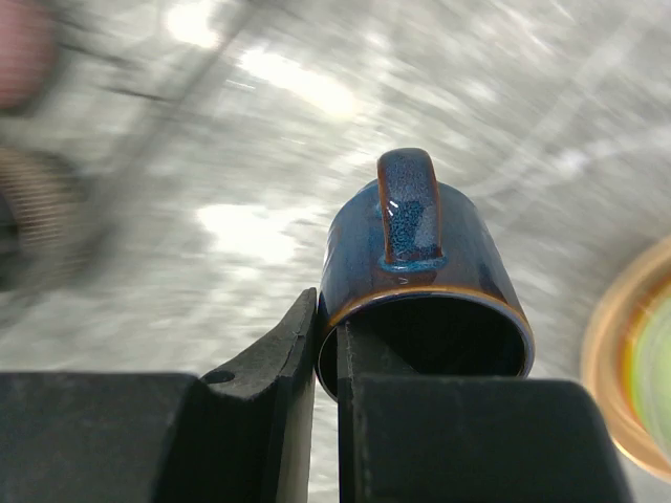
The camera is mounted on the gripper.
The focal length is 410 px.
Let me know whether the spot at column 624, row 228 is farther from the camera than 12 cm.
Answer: yes
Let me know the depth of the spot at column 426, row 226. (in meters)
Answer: Estimated at 0.110 m.
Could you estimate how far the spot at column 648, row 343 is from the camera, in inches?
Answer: Its depth is about 10.3 in.
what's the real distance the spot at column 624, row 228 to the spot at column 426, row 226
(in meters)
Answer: roughly 0.243 m
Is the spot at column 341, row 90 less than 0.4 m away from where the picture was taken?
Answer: yes
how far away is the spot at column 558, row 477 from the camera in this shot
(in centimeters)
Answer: Somewhere near 2.9 cm.
